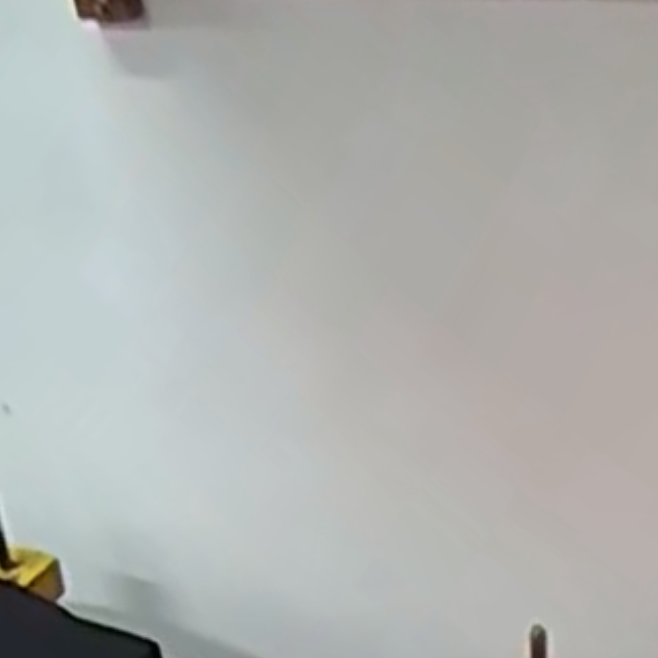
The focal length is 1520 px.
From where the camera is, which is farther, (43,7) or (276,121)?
(276,121)

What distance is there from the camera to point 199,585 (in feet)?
4.880

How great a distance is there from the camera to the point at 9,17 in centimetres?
113.2

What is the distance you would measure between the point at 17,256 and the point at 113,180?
4.29 inches

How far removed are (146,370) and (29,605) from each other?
0.246m

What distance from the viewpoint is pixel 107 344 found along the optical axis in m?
1.382

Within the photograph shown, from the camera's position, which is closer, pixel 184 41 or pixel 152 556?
pixel 184 41

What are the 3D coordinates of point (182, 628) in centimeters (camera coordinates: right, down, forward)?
(-14.5, 29.6, 149.7)

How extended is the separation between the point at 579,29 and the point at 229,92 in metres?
0.293

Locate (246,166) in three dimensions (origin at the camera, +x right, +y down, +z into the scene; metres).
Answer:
(-0.072, -0.141, 1.346)

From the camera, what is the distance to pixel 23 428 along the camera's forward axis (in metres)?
1.390

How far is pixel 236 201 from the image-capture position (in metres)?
1.361

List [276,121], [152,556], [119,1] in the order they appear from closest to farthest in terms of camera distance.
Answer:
[119,1] < [276,121] < [152,556]

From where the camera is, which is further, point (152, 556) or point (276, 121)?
point (152, 556)

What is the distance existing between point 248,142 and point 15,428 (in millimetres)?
337

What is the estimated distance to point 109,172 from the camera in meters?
1.287

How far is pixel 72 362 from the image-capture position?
1.370 m

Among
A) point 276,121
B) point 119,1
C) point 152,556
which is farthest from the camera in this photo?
point 152,556

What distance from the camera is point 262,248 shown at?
1.403 m

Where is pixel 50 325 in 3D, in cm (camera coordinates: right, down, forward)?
(-24.6, -0.2, 135.3)

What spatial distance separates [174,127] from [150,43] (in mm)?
102

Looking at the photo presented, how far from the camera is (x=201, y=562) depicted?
4.889ft

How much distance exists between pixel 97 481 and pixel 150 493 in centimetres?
5.8
